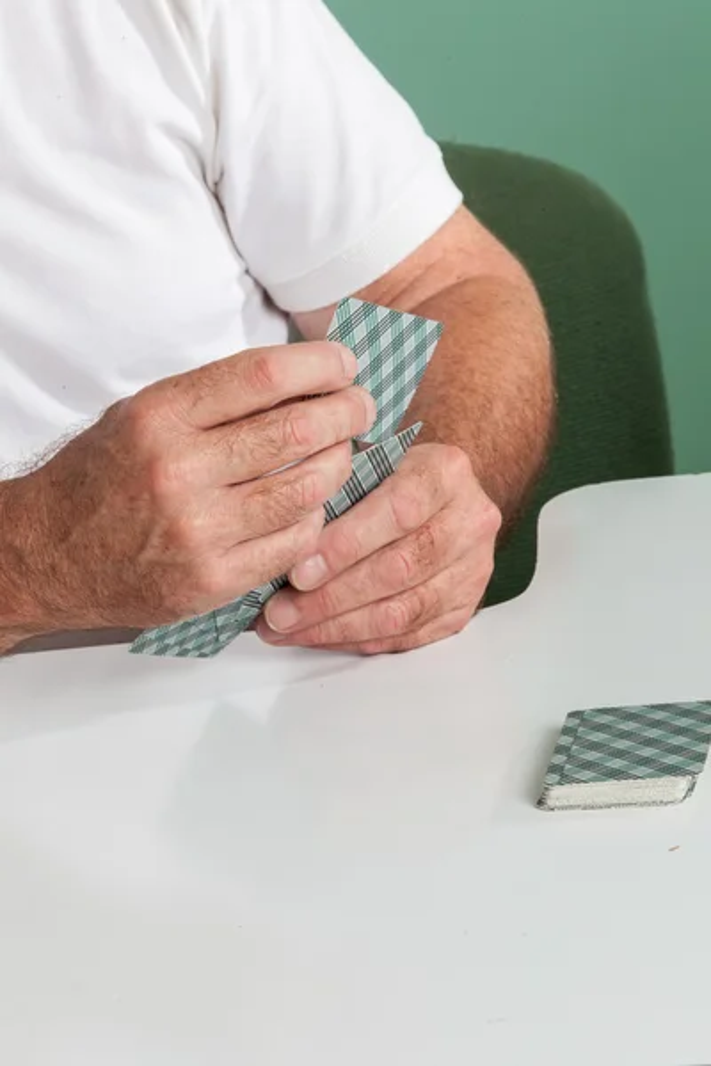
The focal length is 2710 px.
Query: Find the distance between the green chair and the camera. (Unit: feet) Leave out the unit.
Result: 7.2
